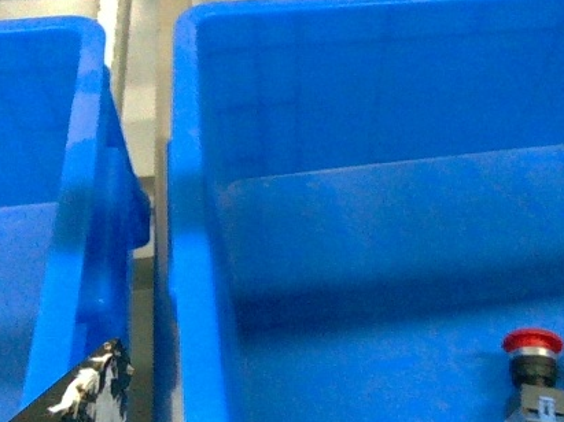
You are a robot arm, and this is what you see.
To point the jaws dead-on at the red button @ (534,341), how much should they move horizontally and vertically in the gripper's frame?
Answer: The gripper should go 12.9 cm right and 16.9 cm down.
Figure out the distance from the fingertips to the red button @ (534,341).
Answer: 29.0 cm away.
